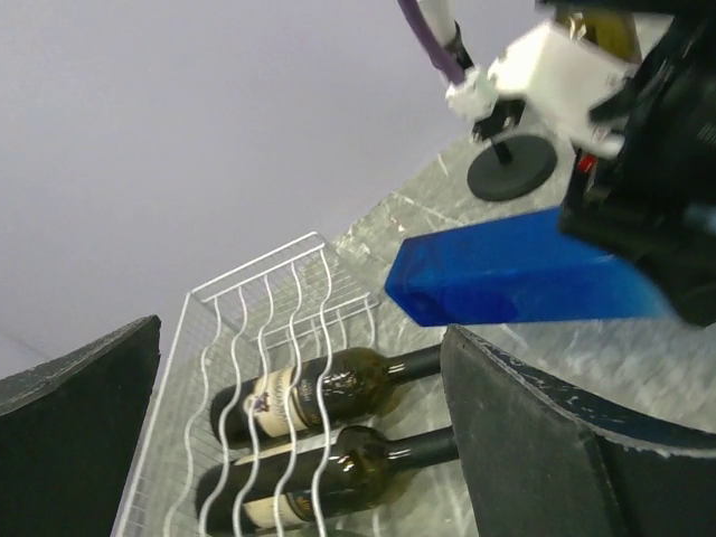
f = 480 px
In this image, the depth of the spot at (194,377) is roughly 75.6 cm.
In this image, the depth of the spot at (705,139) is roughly 20.4 cm.
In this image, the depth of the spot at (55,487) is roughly 7.9 cm.
